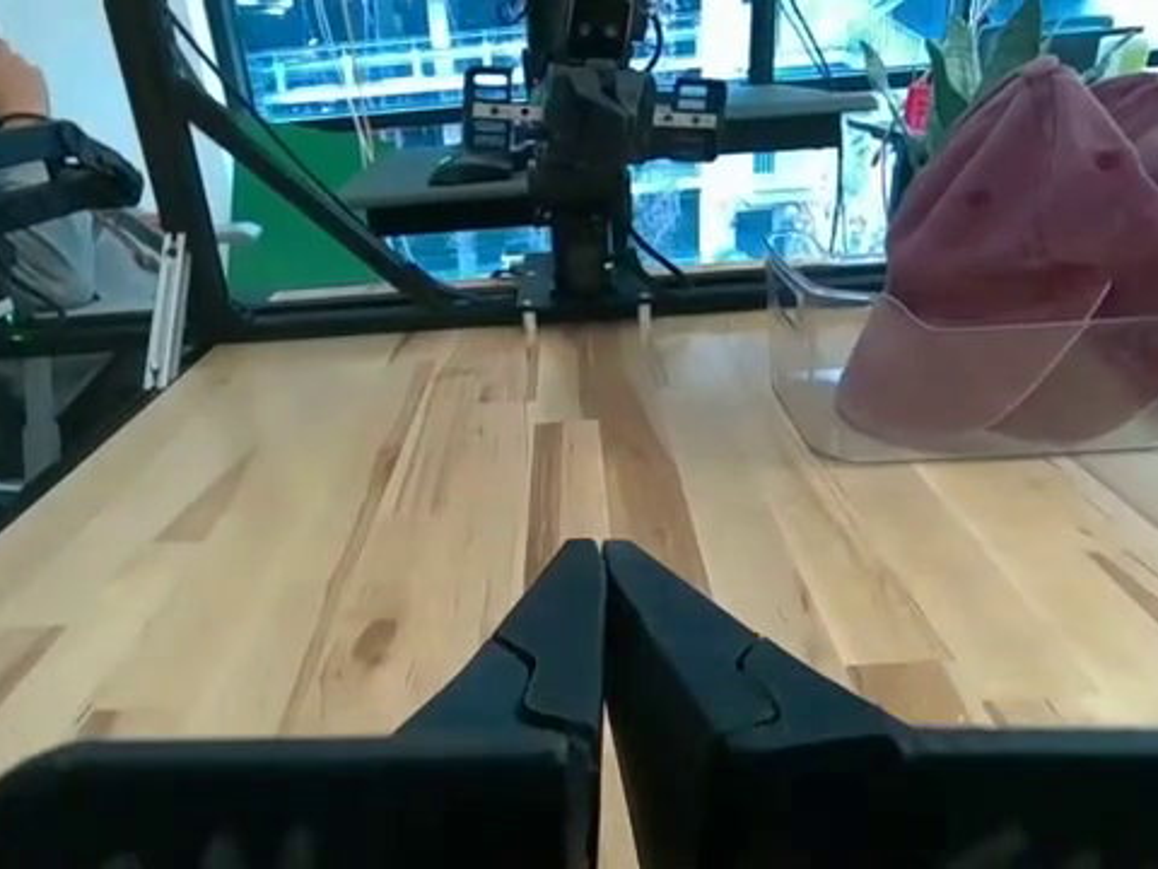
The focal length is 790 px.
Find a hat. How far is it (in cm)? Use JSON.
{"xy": [1038, 208], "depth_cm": 38.9}
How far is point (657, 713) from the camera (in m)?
0.076
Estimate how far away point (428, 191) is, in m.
1.109
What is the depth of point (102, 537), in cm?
45.3
